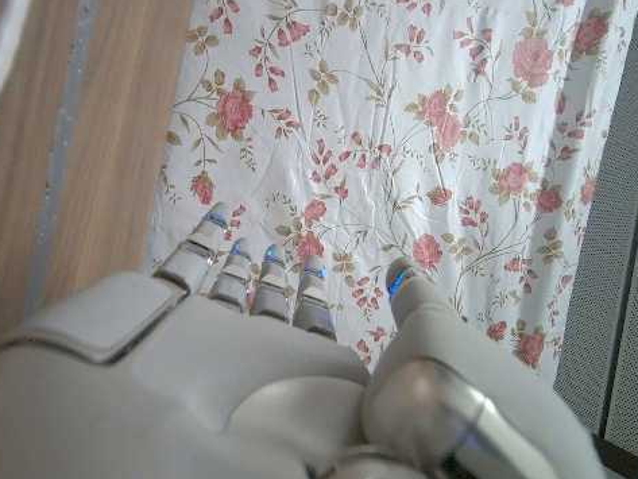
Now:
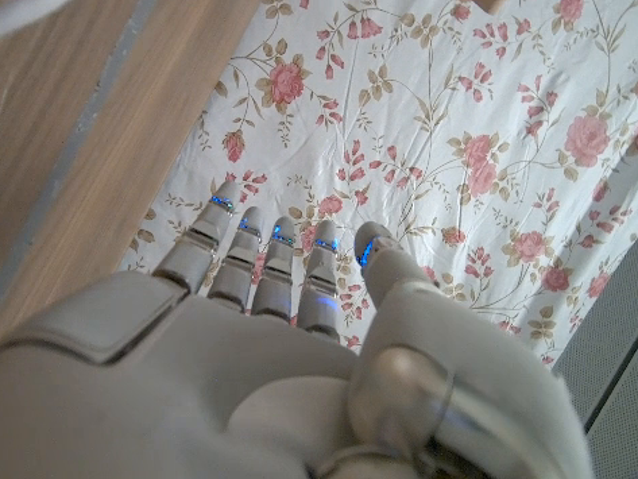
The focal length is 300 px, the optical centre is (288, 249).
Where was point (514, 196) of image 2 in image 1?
[484, 137]
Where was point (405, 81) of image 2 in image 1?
[347, 68]
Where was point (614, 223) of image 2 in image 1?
[583, 127]
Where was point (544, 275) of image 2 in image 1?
[536, 200]
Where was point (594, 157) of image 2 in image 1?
[544, 74]
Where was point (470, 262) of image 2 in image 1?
[464, 214]
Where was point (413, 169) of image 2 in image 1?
[381, 147]
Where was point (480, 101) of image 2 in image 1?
[423, 61]
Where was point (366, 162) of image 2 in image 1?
[335, 157]
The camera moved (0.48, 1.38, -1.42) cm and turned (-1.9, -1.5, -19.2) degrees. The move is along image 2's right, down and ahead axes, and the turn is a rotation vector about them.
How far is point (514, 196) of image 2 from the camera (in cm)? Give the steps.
In image 1: (484, 137)
Lens distortion: small, but non-square pixels can throw off triangulation
Depth ≈ 56.3 cm
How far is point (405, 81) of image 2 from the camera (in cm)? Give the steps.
In image 1: (347, 68)
Lens distortion: small, but non-square pixels can throw off triangulation
Depth ≈ 51.1 cm
